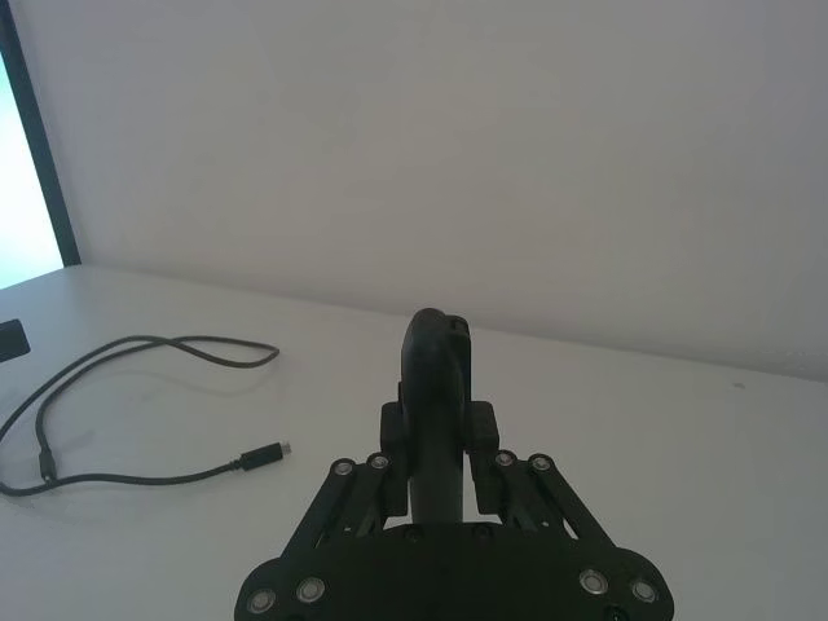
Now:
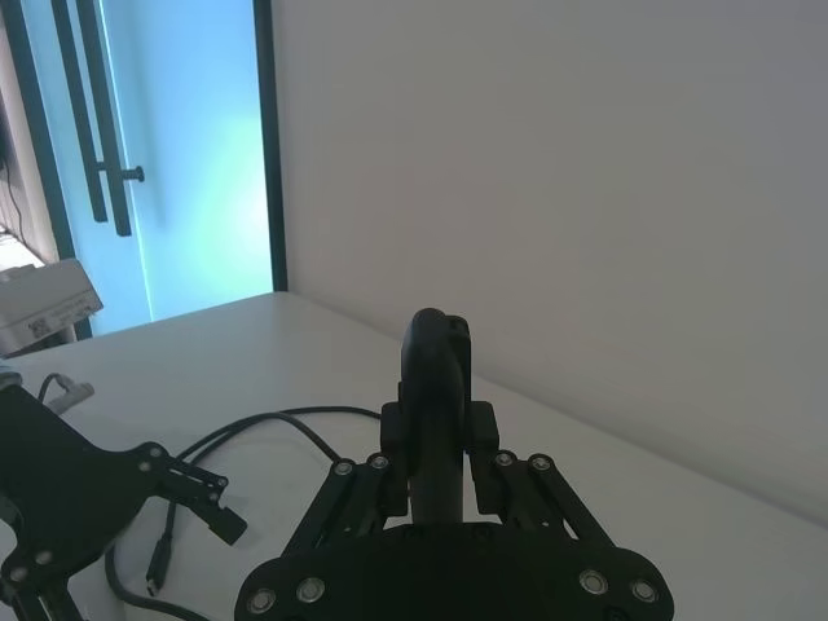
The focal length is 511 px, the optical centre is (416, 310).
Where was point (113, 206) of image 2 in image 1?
out of view
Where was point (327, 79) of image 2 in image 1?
[87, 45]
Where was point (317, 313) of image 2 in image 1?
[124, 278]
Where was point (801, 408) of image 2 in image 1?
[506, 263]
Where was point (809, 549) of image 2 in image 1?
[520, 348]
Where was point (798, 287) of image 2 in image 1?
[490, 183]
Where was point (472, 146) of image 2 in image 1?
[247, 103]
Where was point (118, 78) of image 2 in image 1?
out of view
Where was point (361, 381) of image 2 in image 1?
[187, 320]
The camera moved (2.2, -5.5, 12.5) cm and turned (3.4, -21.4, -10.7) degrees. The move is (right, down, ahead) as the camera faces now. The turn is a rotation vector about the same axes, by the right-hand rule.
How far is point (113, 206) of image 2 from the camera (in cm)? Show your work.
In image 1: out of view, so can't triangulate
Depth by eye: about 116.6 cm
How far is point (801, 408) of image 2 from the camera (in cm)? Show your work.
In image 1: (506, 263)
Lens distortion: small
Without the rotation = (506, 263) rotated by (-3.4, 21.4, 10.7) degrees = (732, 329)
Disparity in y = 329 - 408 = -79 px
Pixels from centre = 329 - 310 = 19 px
Depth = (focal length * move down - pixels from centre * move ahead) / disparity = (511 * (-5.5) - 19 * 12.5) / (-79) = (-2810.5 - 237.5) / (-79) = -3048 / (-79) = 38.6 cm
